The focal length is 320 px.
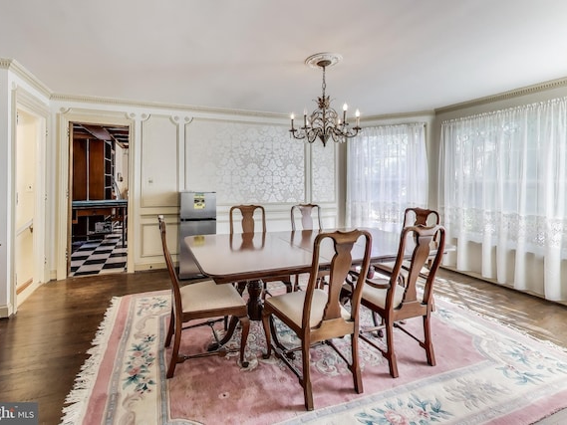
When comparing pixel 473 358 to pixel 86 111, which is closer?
pixel 473 358

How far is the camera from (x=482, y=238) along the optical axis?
13.3 ft

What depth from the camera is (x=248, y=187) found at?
4.94 m

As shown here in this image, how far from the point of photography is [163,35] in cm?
239

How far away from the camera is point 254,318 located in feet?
8.19

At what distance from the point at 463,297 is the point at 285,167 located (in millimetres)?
3080

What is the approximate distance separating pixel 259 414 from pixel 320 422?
33 centimetres

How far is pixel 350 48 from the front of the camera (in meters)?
2.60

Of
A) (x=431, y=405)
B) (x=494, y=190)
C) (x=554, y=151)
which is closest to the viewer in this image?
(x=431, y=405)

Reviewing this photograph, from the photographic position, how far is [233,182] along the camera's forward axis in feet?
15.9

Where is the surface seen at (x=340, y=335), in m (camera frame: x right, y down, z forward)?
(0.34, 0.73, 1.87)

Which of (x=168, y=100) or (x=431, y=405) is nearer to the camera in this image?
(x=431, y=405)

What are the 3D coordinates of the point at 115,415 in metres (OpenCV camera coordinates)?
(-0.89, 1.08, 1.69)

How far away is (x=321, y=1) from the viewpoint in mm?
1946

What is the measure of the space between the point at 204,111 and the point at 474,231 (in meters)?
4.11

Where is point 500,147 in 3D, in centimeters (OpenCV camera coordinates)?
(262, -78, 378)

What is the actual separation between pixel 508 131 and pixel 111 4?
4134 millimetres

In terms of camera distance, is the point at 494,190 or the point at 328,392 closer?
the point at 328,392

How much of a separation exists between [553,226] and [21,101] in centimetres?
559

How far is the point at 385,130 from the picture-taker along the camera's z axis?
16.3 ft

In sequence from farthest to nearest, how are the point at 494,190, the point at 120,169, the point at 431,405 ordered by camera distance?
the point at 120,169 > the point at 494,190 > the point at 431,405

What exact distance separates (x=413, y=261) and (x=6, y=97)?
145 inches

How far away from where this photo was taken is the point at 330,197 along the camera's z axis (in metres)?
5.48
